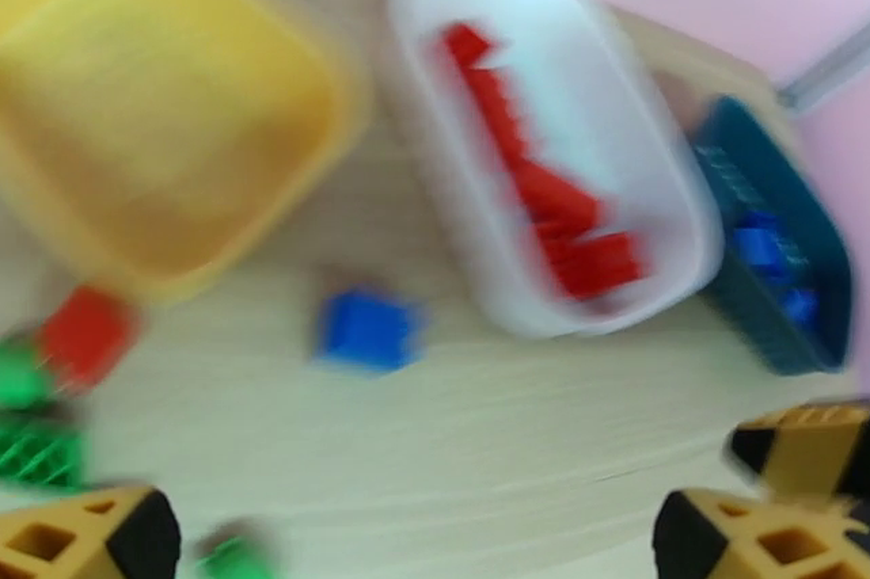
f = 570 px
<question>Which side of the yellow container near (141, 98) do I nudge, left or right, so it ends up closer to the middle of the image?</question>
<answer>left</answer>
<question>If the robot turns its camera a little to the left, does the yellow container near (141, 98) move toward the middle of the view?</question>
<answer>yes</answer>
